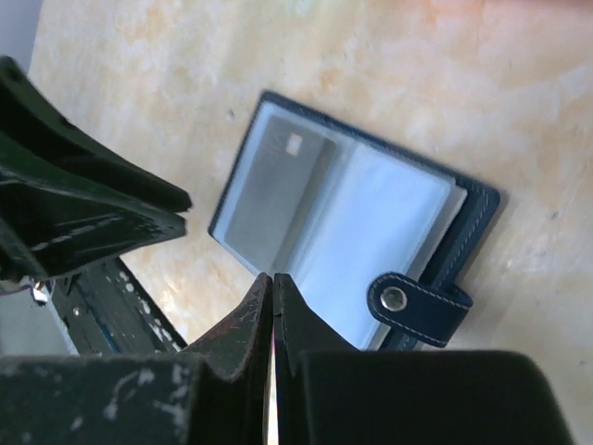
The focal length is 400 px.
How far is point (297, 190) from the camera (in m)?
0.221
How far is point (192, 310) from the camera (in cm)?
29.6
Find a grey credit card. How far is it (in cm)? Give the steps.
Location: (296, 152)
Opposite edges: (248, 259), (305, 128)
Apparent size = sqrt((305 - 248)^2 + (259 - 128)^2) = 143 px
Physical size ≈ 8.4 cm
Distance = focal length * physical size / apparent size = 400 * 8.4 / 143 = 23.5 cm
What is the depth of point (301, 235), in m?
0.218
